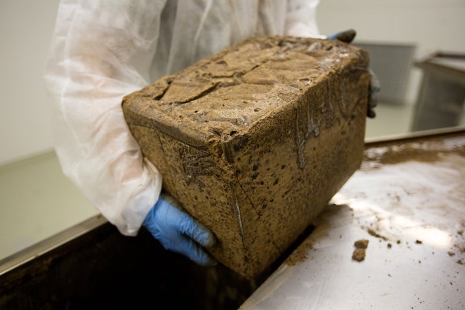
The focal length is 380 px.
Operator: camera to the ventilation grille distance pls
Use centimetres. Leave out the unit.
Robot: 244.4
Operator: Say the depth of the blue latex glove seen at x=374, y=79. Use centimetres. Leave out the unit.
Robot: 71.0
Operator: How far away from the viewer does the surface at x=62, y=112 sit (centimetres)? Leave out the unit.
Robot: 60.7
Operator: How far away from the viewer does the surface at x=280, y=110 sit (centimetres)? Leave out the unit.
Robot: 49.3
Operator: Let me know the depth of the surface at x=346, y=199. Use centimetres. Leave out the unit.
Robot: 76.0
